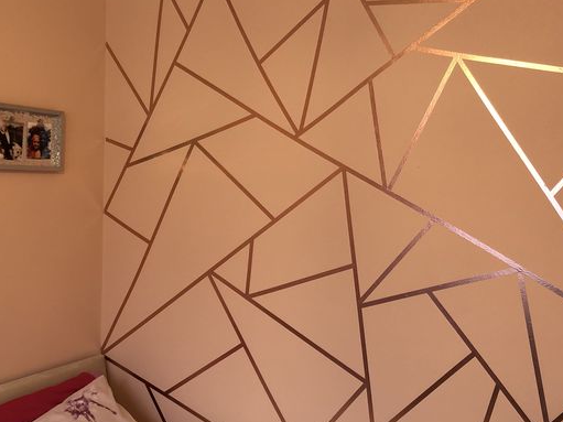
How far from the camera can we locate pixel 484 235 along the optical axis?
209cm

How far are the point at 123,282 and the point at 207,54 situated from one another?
1.10 m

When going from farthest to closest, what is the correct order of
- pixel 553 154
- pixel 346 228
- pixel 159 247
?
pixel 159 247 → pixel 346 228 → pixel 553 154

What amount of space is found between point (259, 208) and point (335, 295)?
1.56 ft

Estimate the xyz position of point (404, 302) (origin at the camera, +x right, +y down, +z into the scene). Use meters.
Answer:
(0.45, 0.34, 2.23)

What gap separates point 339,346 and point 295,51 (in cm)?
117

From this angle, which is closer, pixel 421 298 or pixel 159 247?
pixel 421 298

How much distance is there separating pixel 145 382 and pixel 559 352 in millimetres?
1758

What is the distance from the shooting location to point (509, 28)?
203 centimetres

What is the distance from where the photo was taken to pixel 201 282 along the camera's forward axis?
8.71ft

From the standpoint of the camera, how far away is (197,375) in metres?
2.66

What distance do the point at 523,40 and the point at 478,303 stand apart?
0.91 m

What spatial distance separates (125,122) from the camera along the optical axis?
112 inches

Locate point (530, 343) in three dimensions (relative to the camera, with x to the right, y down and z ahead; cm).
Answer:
(84, 44, 202)

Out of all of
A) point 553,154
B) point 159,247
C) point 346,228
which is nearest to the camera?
point 553,154

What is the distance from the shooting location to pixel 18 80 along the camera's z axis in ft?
8.25

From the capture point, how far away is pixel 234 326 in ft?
8.44

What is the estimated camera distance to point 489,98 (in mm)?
2066

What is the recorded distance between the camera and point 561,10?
1.96 m

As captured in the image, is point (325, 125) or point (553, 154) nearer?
point (553, 154)

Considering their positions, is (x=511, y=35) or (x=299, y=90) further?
(x=299, y=90)

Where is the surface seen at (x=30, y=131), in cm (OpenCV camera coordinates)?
(-102, -32, 256)

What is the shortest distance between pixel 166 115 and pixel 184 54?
27 centimetres
